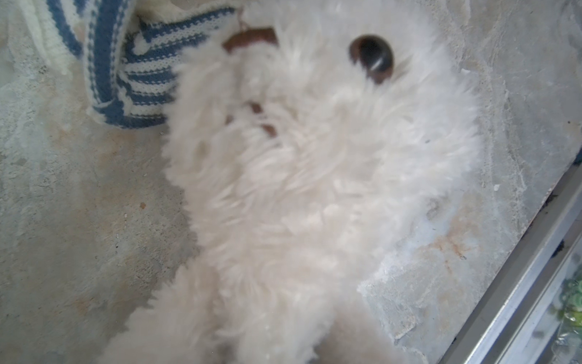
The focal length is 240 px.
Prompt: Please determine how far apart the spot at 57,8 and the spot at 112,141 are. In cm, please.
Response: 6.8 centimetres.

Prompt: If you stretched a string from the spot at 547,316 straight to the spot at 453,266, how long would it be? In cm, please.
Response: 7.3 centimetres.

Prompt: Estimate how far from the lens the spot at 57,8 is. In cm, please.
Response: 11.4 centimetres.

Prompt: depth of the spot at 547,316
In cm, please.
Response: 17.9 centimetres.

